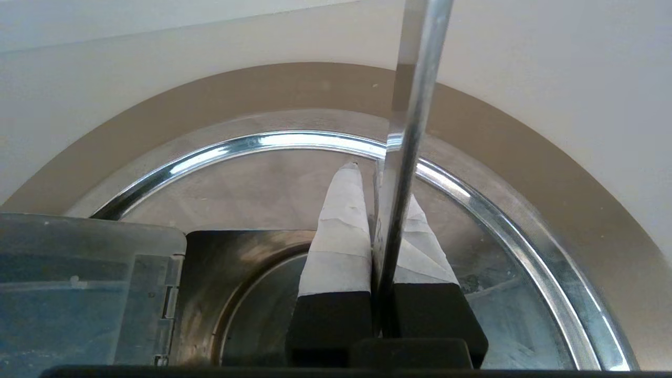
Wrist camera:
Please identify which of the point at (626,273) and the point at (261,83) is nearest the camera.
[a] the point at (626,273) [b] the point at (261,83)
[a]
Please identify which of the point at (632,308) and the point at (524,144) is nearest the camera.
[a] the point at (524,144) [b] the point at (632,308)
[b]
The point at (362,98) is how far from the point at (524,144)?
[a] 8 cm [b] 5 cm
[a]
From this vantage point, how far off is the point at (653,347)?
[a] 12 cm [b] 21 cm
[a]
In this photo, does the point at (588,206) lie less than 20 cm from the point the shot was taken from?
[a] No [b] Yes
[b]
